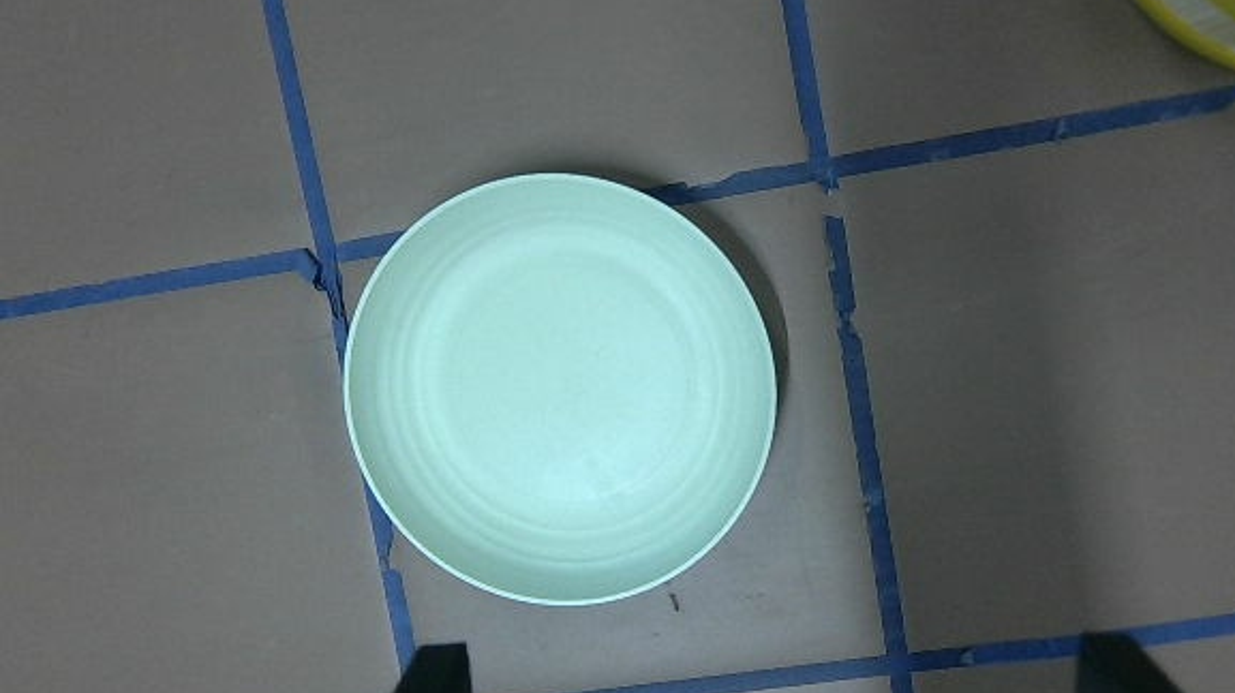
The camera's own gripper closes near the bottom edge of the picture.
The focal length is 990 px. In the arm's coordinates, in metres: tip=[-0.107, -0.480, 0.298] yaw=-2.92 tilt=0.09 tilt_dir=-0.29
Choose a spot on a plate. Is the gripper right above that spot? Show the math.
Plate: at (559, 377)
Where the gripper would land: (776, 397)
Error right in the image: about -0.103 m
Error up in the image: about 0.007 m
Image right, in the arm's axes = (cos(yaw), sin(yaw)) = (cos(-2.92), sin(-2.92)) = (-0.976, -0.220)
Image up, in the arm's axes = (-sin(yaw), cos(yaw)) = (0.220, -0.976)
Move = error right * image right + error up * image up = -0.103 * (-0.976, -0.220) + 0.007 * (0.220, -0.976) = (0.102, 0.016) m
Goal = tip + move = (-0.107, -0.480) + (0.102, 0.016) = (-0.005, -0.464) m
Distance to move = sqrt(0.102^2 + 0.016^2) = 0.103 m
Lined up (within 0.02 m)? 0.103 >= 0.02, so no
